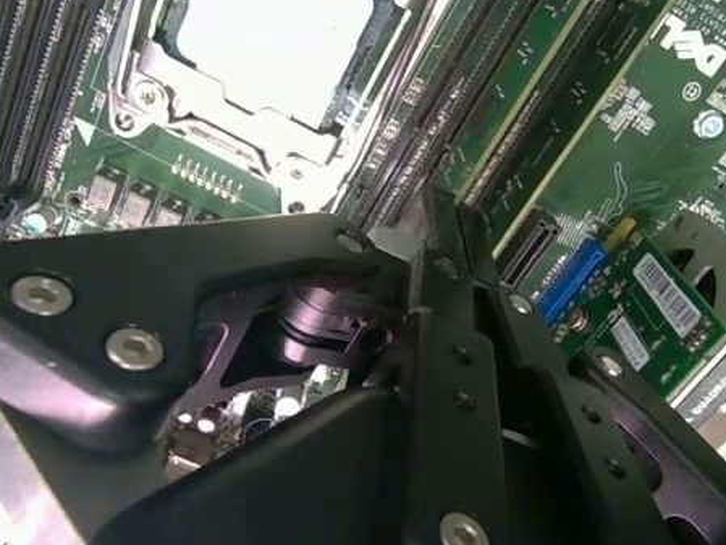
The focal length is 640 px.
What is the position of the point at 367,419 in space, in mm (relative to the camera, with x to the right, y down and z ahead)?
(1, 20, 86)

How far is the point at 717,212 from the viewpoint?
0.628ft

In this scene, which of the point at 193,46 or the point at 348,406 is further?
the point at 193,46

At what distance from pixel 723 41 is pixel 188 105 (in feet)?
0.493

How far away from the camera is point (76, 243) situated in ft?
0.284

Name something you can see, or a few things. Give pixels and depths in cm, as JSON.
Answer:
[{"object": "processor socket", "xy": [290, 23], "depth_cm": 16.8}]

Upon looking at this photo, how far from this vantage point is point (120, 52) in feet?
0.590

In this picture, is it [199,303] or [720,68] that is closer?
[199,303]

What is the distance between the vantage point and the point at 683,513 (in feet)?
0.325

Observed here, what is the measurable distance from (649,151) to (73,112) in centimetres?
17.0

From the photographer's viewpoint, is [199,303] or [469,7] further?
[469,7]

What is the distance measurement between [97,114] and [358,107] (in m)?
0.077

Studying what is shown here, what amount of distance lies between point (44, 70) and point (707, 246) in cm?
18.5

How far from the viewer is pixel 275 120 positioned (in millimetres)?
181

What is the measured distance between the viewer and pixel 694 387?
139 millimetres

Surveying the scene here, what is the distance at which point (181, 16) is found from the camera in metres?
0.171

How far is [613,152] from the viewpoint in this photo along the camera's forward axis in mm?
185

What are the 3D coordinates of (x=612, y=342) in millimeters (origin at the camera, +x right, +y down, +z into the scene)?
(66, 18, 166)
